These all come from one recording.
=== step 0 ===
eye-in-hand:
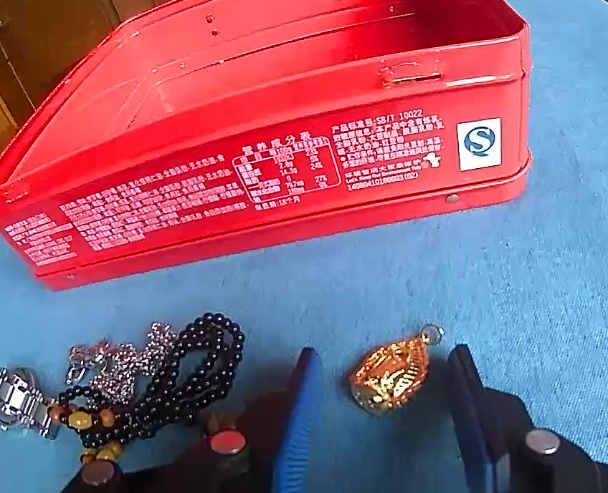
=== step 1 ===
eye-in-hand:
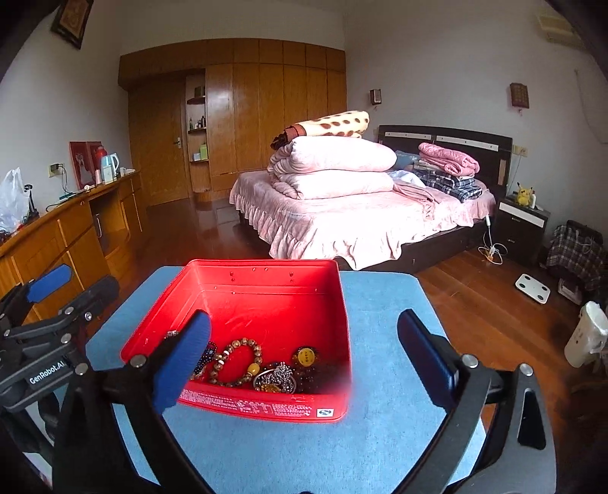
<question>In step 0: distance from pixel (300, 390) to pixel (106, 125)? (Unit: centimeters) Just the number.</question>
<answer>26.1</answer>
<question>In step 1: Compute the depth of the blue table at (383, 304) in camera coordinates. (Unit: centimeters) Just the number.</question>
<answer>36.2</answer>
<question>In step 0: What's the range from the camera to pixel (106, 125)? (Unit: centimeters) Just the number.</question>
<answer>28.5</answer>
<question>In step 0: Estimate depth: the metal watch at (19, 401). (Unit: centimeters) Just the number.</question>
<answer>14.8</answer>
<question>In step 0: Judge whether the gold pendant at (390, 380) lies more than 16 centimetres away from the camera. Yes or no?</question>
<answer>no</answer>
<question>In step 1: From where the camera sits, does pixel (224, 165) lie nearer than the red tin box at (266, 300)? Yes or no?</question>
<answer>no</answer>
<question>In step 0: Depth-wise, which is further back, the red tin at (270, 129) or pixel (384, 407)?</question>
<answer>red tin at (270, 129)</answer>
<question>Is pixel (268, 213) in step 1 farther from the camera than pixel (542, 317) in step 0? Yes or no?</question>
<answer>yes</answer>
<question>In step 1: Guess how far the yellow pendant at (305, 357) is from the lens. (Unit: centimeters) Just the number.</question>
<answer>26.7</answer>
